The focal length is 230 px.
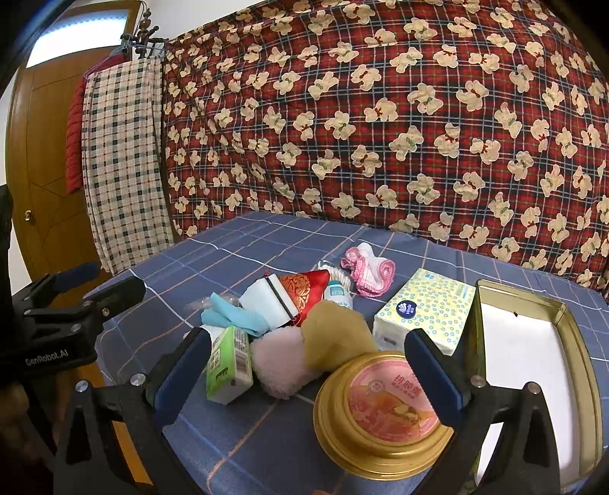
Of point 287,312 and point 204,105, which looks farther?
point 204,105

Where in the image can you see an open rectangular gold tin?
[571,331]

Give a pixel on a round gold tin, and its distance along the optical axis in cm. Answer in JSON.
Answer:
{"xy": [385, 411], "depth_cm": 13.1}

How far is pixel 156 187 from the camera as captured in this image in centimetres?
81.7

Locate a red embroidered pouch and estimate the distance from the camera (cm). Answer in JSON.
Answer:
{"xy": [305, 288], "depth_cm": 27.1}

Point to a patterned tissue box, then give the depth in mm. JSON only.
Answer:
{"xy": [426, 308], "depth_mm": 223}

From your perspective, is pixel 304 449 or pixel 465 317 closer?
pixel 304 449

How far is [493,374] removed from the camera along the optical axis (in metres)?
0.177

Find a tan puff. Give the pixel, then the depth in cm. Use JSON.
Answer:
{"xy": [337, 339], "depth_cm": 20.5}

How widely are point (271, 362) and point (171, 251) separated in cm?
42.0

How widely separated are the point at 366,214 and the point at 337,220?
0.085 m

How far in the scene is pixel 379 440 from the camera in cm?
11.2

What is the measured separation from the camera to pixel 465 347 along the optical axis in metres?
0.219

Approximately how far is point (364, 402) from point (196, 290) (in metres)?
0.311

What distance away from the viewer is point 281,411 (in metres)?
0.183

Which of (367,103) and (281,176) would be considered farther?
(281,176)

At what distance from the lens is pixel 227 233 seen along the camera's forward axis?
572 mm

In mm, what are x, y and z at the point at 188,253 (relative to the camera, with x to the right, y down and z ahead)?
(-261, -19, 470)

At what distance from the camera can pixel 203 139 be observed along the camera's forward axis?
0.730 meters

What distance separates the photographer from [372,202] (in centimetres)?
53.5

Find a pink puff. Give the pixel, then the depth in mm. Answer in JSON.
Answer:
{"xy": [280, 362], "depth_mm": 201}

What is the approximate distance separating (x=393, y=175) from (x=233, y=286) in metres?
0.406

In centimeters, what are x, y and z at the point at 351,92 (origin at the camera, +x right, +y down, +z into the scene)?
(9.8, -37.9, 41.5)
